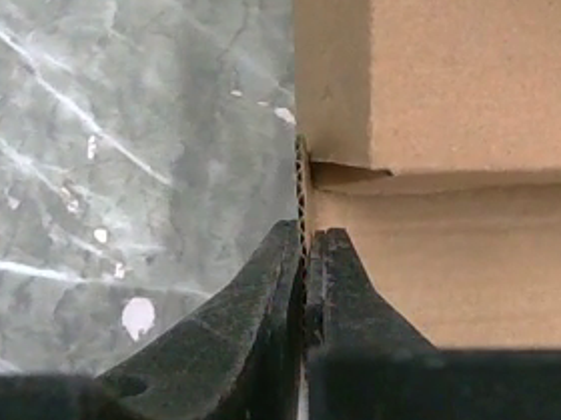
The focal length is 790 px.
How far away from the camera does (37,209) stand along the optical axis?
0.160 metres

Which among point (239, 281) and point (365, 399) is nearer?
point (365, 399)

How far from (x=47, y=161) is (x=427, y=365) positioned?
13.7 centimetres

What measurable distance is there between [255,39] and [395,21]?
0.058m

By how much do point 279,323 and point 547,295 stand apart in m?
0.089

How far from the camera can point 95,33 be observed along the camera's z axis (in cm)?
15.8

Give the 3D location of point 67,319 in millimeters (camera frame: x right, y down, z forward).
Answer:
(-42, 22, 164)

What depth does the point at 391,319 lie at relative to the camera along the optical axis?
0.334 feet

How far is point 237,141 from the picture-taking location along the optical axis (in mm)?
166

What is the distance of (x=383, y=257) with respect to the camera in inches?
6.43

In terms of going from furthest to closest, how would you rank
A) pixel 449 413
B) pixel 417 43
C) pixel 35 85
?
pixel 35 85 > pixel 417 43 > pixel 449 413

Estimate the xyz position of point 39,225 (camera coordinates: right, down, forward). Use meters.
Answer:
(-0.048, 0.003, 0.161)

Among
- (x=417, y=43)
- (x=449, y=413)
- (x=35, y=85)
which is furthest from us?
(x=35, y=85)

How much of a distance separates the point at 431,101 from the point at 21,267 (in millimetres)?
92

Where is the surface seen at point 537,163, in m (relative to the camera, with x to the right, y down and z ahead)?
(0.039, -0.007, 0.117)

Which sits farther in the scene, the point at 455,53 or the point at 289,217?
the point at 289,217

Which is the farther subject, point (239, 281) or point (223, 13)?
point (223, 13)

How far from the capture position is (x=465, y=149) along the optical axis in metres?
0.114

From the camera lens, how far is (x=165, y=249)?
0.166 m

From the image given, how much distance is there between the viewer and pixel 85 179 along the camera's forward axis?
0.161 metres

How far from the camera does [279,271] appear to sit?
0.417 ft
